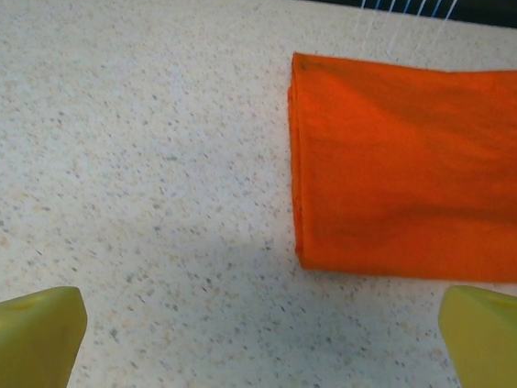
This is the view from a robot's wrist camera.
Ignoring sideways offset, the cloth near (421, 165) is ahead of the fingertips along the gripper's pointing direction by 0.18 m.
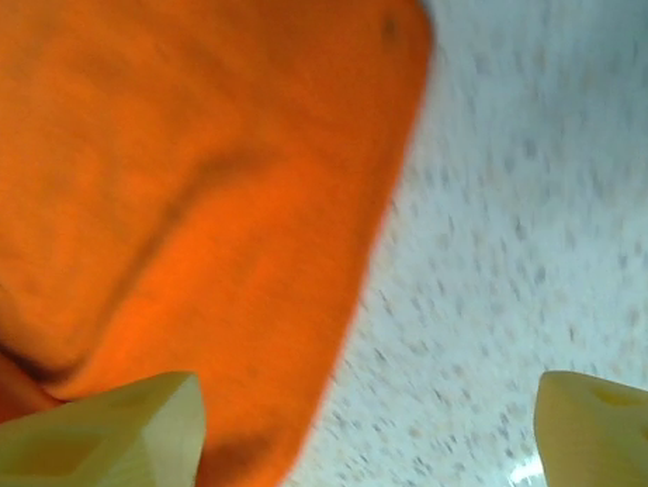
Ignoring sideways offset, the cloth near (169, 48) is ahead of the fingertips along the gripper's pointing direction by 0.11 m.
